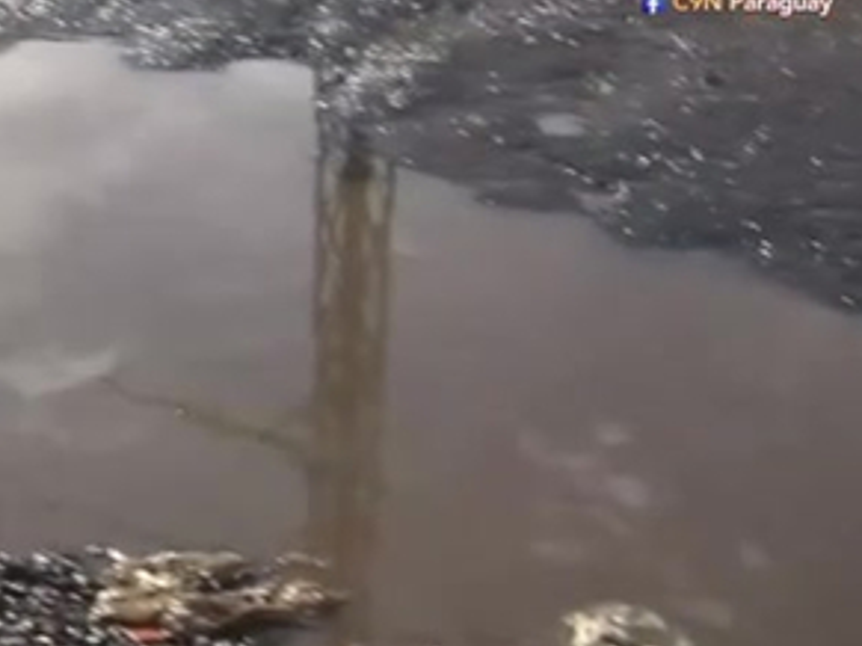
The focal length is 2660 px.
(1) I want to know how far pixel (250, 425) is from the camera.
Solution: approximately 2.29 m
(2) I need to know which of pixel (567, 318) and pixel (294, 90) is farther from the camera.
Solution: pixel (294, 90)
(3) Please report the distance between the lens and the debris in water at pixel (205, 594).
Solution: approximately 2.19 m
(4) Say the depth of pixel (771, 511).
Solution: approximately 2.07 m
